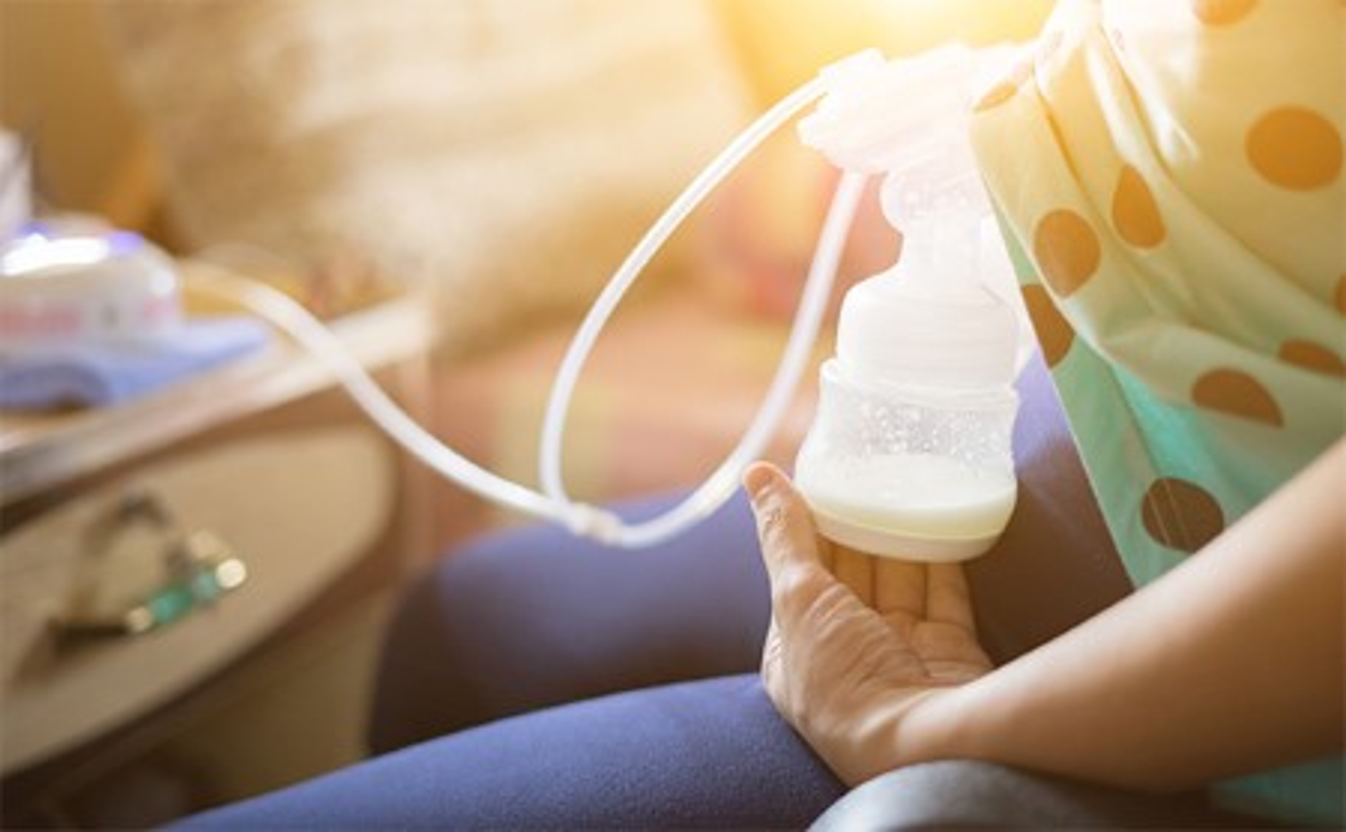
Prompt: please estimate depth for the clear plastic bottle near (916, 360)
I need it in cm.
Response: 75.9 centimeters

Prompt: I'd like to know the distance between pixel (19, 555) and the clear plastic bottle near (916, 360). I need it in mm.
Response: 441 millimeters

